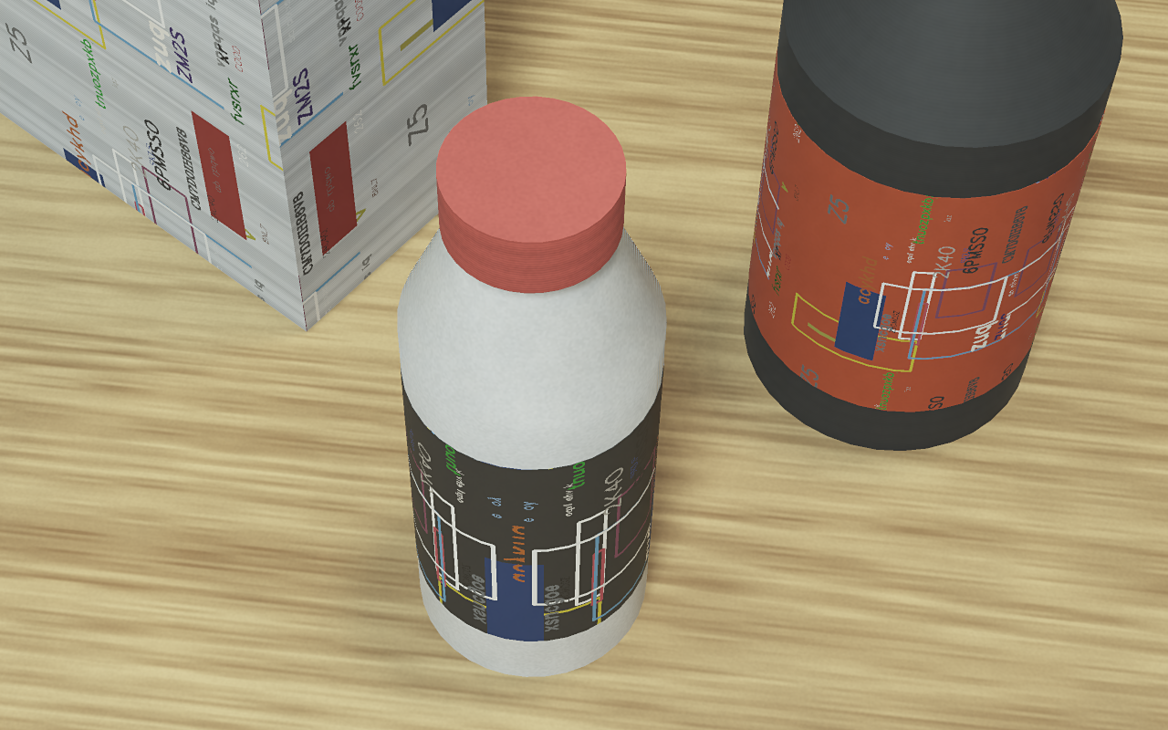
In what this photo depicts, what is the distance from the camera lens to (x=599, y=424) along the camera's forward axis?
1.236ft

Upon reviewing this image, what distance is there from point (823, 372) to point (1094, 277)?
81mm

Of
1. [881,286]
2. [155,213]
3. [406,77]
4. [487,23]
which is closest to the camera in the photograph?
[881,286]

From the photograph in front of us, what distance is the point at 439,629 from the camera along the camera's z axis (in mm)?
448

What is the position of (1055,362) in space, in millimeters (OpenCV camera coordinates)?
(103, -1, 491)

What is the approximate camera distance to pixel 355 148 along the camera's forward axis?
1.526 feet

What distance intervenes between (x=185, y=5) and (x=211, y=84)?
0.020 metres

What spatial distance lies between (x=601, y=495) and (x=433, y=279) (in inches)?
2.12

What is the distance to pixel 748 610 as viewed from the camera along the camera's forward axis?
454mm

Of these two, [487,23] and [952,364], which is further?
[487,23]

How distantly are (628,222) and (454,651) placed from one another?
11.6 centimetres

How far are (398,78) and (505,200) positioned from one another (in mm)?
122

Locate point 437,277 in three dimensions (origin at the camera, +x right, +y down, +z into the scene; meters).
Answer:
(-0.024, -0.014, 0.368)

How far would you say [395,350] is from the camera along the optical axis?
19.30 inches

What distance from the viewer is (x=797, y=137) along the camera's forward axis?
420mm

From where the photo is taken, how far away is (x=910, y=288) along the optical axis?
0.431 m

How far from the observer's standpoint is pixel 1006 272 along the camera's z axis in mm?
431

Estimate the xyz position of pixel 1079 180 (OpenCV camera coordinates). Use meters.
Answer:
(0.095, -0.035, 0.427)

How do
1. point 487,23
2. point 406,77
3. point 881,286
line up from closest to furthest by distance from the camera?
point 881,286 < point 406,77 < point 487,23

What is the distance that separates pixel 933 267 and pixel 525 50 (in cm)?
15.3

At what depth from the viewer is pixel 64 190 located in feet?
1.689

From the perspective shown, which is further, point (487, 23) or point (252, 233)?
point (487, 23)
